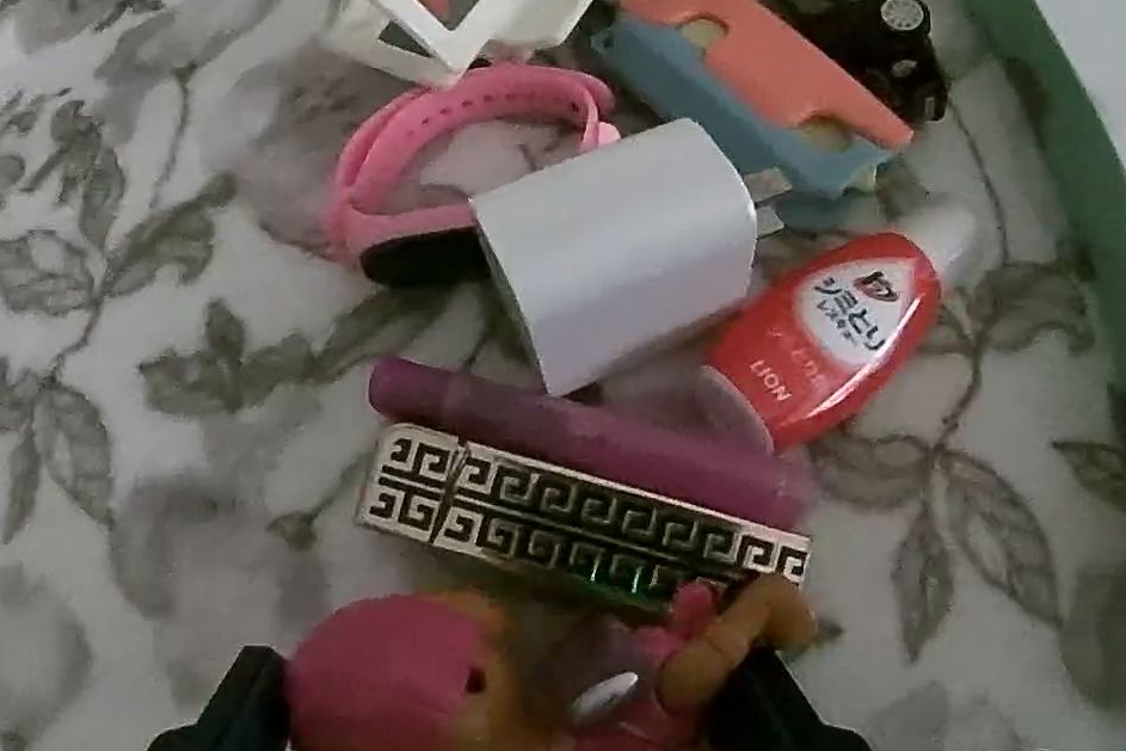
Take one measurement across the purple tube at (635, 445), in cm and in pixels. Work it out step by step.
Real size ~ 8.2 cm
Opposite edges: (371, 371), (810, 495)
Apparent size = sqrt((810 - 371)**2 + (495 - 371)**2) = 456 px
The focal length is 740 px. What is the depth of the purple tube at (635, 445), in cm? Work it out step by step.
Depth = focal length * real size / apparent size = 740 * 8.2 / 456 = 13.3 cm
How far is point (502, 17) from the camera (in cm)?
14.1
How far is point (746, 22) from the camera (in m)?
0.137
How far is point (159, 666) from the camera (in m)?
0.146
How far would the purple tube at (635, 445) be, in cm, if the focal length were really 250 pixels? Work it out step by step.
Depth = focal length * real size / apparent size = 250 * 8.2 / 456 = 4.5 cm
